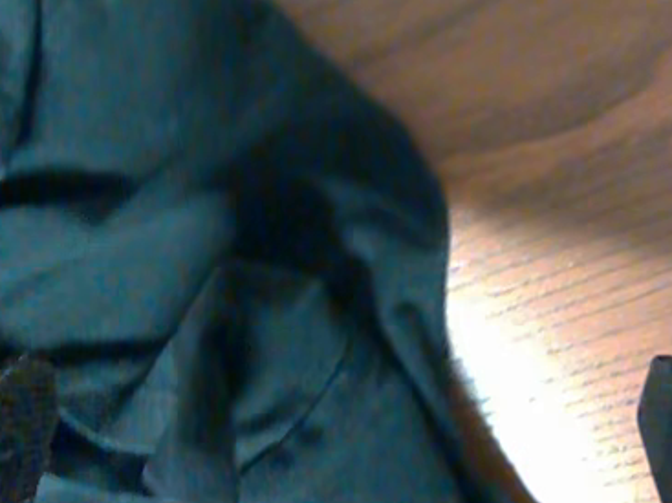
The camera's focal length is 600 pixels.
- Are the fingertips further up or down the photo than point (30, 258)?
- down
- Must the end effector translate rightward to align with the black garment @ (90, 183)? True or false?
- false
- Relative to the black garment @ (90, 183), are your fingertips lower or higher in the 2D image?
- lower
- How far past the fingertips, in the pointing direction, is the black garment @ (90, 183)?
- 8.1 centimetres
